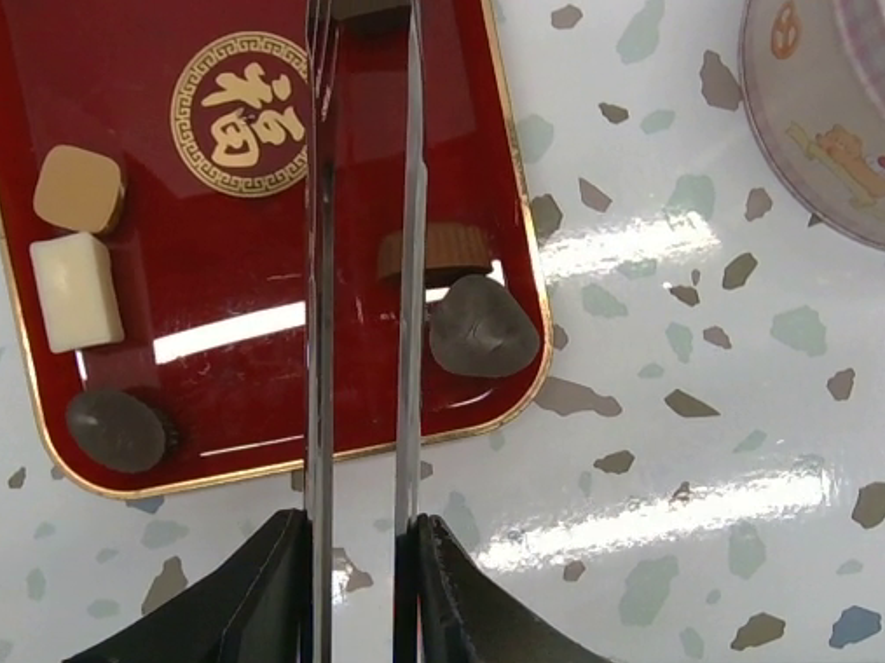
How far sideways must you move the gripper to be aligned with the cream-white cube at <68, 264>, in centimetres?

left 9.6

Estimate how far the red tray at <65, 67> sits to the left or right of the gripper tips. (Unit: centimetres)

left 10.5

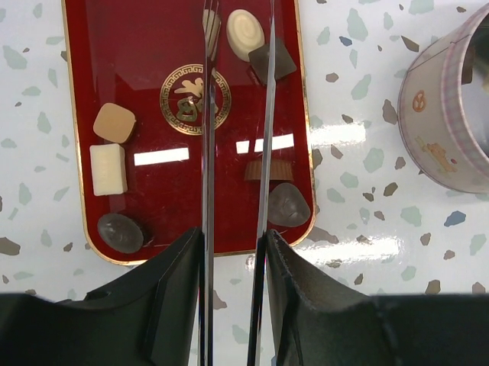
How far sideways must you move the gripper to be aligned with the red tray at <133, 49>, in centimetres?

left 8.0

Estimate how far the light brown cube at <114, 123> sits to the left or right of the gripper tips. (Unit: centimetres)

left 9.0

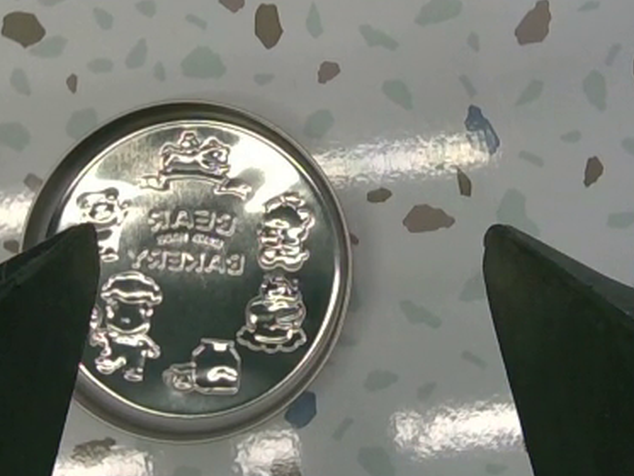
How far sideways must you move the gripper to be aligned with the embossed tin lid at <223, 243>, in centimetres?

left 2.9

